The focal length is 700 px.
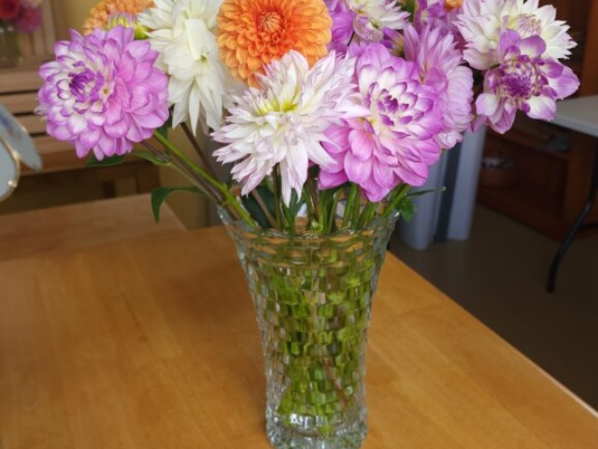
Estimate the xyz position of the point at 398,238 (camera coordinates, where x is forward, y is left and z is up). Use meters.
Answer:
(2.73, -0.39, -0.05)

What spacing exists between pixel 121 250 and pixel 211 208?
1027 millimetres

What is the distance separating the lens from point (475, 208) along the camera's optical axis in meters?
2.97

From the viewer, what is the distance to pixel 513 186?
119 inches

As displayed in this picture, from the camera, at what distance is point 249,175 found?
18.7 inches

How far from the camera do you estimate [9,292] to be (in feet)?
3.43

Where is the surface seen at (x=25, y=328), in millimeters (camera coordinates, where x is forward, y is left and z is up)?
(954, 373, -142)

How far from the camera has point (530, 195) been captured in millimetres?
2918

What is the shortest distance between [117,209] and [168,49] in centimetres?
133

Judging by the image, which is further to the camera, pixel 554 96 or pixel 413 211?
pixel 413 211

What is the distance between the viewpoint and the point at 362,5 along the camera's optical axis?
0.55 meters

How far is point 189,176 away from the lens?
618 mm

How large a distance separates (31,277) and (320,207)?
2.16 ft

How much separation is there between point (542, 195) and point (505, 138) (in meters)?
0.30

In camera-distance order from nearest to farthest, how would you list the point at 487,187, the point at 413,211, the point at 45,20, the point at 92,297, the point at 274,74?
the point at 274,74 < the point at 413,211 < the point at 92,297 < the point at 45,20 < the point at 487,187

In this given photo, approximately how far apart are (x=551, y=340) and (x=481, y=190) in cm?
109

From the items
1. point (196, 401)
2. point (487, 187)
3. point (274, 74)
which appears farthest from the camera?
point (487, 187)

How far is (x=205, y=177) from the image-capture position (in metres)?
0.60

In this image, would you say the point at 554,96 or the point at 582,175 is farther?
the point at 582,175

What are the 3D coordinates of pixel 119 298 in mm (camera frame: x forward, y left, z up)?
(1021, 263, -108)

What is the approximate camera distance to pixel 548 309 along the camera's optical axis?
2.22 m

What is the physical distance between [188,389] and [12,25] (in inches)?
71.4

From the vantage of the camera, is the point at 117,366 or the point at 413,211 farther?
the point at 117,366
